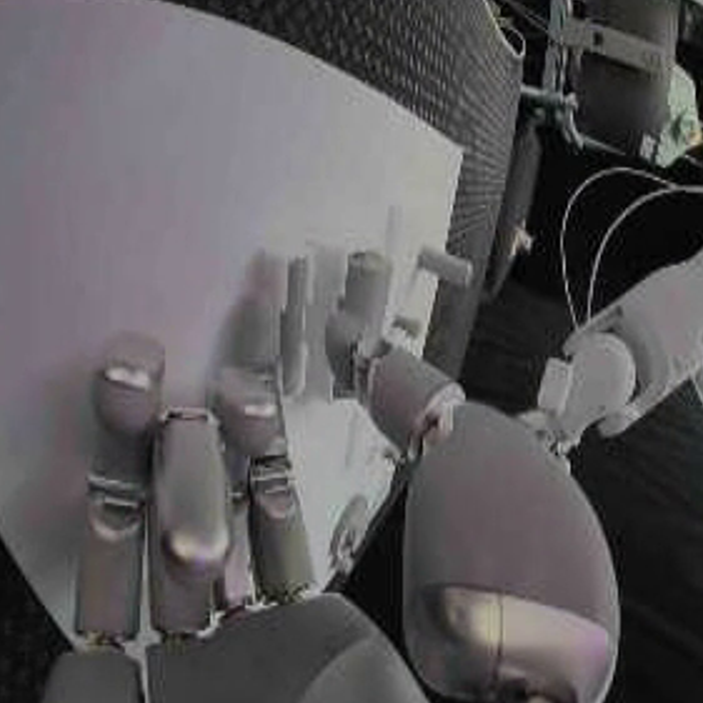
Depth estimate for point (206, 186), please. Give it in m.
0.102 metres
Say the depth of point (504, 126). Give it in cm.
50.1 centimetres
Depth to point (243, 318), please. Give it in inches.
5.3 inches
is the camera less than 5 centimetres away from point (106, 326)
No
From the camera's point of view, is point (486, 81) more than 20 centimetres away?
Yes
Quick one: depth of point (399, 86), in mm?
195 millimetres
